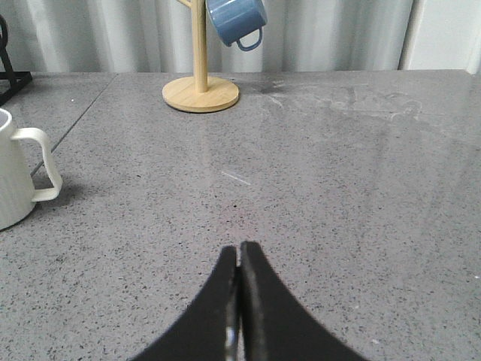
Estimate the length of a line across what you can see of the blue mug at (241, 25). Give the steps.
Actual size ≈ 7.1 cm
Endpoints: (214, 25), (263, 25)
Size in pixels = 263 - 214 = 49 px
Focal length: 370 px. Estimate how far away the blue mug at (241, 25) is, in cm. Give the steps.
Distance from the camera = focal length × actual size / size in pixels = 370 × 7.1 / 49 = 53.6 cm
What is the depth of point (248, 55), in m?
0.731
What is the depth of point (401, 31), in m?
0.704
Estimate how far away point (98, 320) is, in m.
0.273
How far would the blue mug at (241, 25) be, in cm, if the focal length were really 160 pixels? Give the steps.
Distance from the camera = focal length × actual size / size in pixels = 160 × 7.1 / 49 = 23.2 cm
